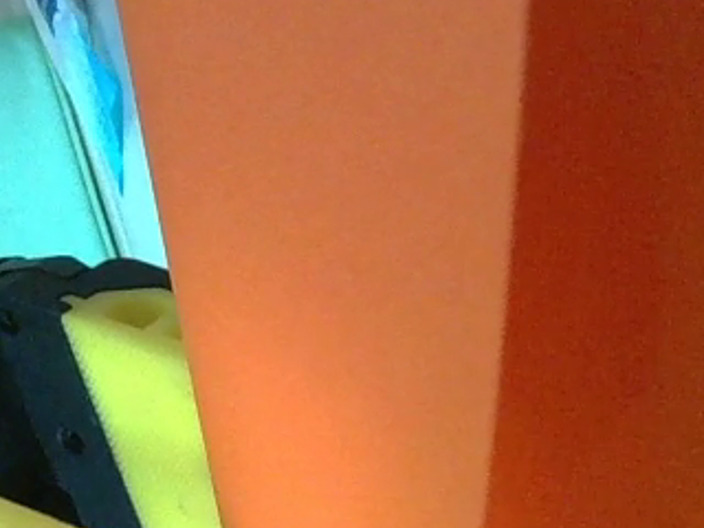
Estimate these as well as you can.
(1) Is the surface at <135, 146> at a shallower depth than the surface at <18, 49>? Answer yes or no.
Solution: yes
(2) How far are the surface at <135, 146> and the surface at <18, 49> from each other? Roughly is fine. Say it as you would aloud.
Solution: nineteen centimetres
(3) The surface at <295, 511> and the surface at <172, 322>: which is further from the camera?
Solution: the surface at <172, 322>
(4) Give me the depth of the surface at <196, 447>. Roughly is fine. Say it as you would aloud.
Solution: fifteen centimetres
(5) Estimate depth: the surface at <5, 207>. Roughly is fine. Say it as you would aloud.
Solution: forty-three centimetres
